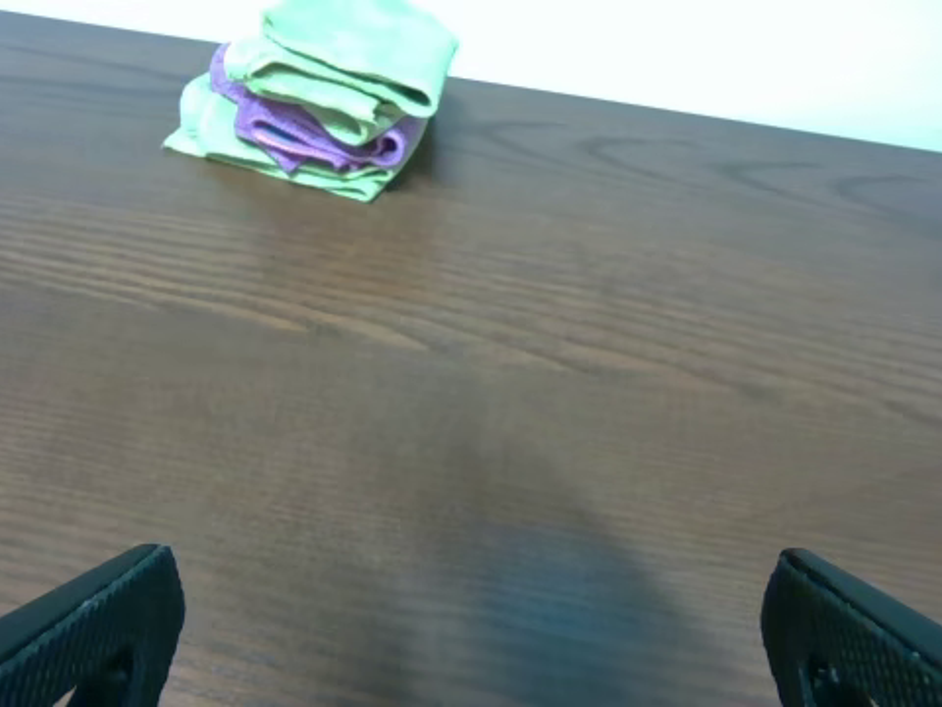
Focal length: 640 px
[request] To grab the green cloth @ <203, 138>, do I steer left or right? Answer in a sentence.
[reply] I'd say left.
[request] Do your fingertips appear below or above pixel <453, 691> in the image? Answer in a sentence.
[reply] In the image, the fingertips are above pixel <453, 691>.
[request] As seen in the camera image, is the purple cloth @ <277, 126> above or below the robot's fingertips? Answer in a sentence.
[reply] The purple cloth @ <277, 126> appears above the robot's fingertips in the camera image.
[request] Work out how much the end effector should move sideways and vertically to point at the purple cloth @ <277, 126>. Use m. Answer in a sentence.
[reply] Correction is 0.116 m left and 0.026 m up.
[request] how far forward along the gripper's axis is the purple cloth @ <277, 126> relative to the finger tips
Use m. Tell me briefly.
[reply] Approx. 0.341 m.
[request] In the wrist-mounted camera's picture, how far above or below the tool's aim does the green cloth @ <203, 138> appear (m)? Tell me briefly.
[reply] Approximately 0.016 m up.
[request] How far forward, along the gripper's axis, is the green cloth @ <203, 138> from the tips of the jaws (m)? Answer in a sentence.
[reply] That'd be 0.371 m.
